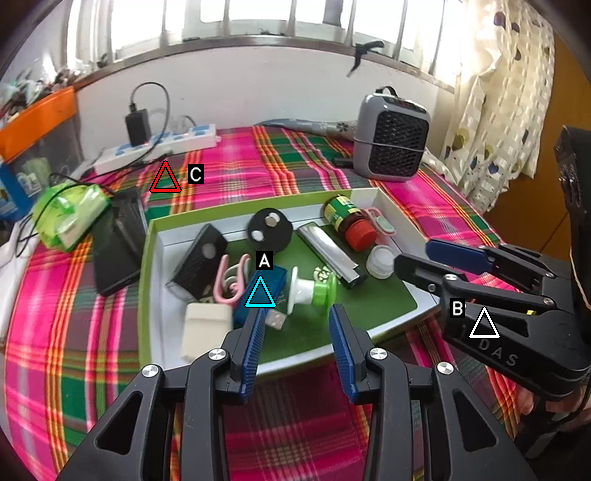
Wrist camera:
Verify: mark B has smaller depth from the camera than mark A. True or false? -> true
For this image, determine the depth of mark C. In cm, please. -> 28.2 cm
